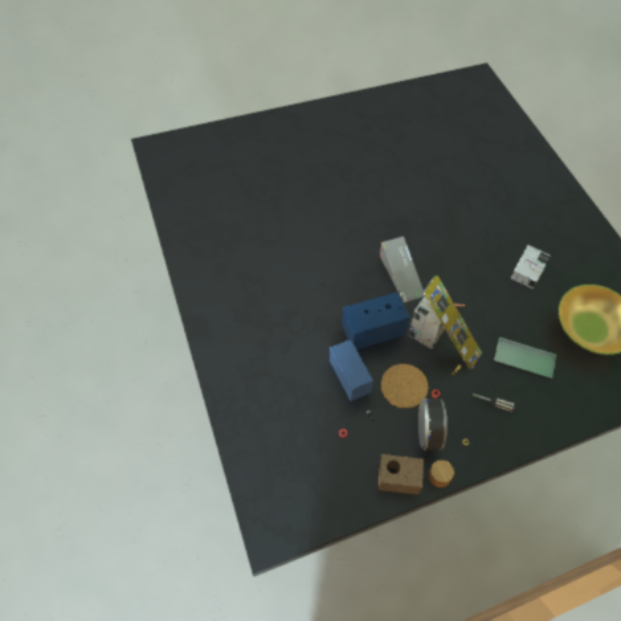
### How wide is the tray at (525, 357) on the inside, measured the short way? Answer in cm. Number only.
4.8

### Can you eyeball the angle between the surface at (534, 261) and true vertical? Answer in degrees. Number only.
90

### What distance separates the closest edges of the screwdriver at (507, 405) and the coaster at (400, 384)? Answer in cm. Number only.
8.0

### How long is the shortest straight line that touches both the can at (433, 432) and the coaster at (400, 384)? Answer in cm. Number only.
2.0

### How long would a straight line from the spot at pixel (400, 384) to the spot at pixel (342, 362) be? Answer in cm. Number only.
11.9

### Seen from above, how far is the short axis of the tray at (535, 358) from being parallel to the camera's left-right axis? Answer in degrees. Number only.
68

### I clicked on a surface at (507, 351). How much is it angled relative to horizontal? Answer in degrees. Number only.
1

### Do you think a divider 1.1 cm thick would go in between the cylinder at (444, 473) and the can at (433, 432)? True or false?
True

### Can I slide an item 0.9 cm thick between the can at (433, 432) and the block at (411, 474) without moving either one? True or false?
True

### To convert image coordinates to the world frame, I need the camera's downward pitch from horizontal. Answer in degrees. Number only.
59

